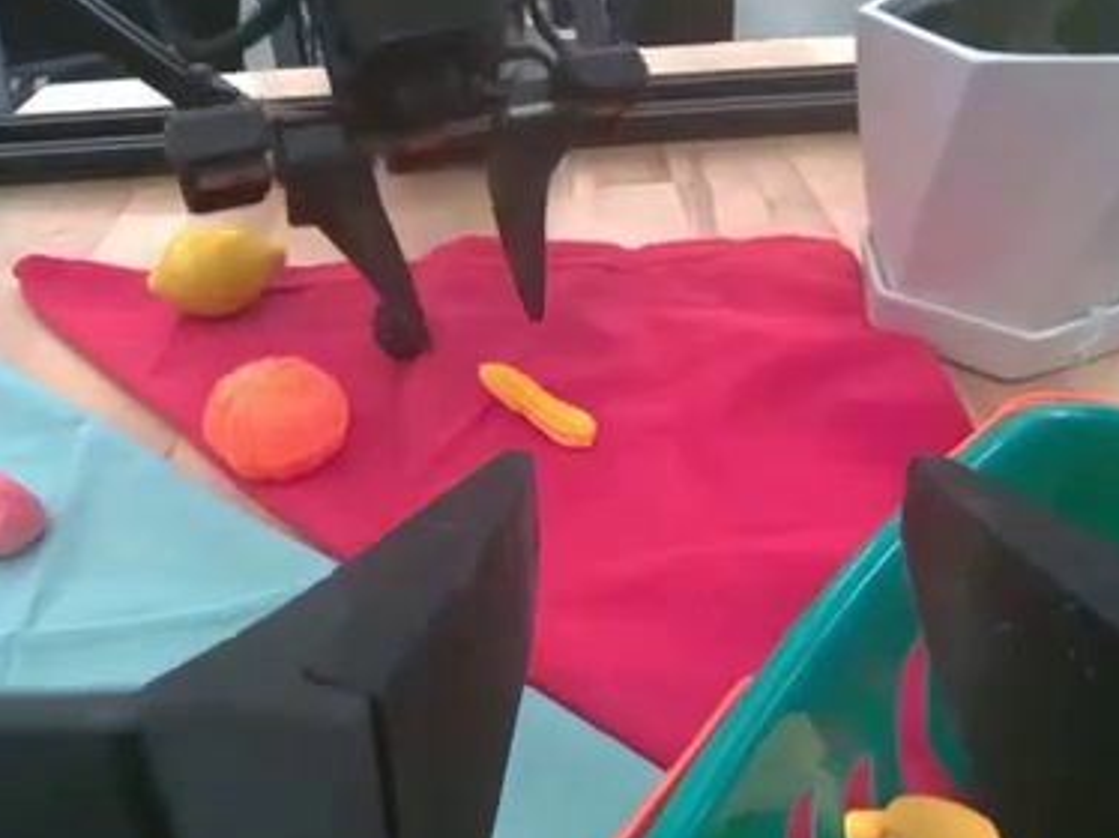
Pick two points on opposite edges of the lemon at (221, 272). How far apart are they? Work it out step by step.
True span ~ 5.5 cm
Endpoints: (154, 272), (276, 272)
Span in pixels = 276 - 154 = 122 px
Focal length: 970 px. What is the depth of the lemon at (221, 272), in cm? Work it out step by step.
Depth = focal length * true span / span in pixels = 970 * 5.5 / 122 = 43.7 cm
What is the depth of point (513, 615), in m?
0.098
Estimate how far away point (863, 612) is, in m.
0.200
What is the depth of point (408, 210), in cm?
56.3
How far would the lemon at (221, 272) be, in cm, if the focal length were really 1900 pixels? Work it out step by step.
Depth = focal length * true span / span in pixels = 1900 * 5.5 / 122 = 85.7 cm
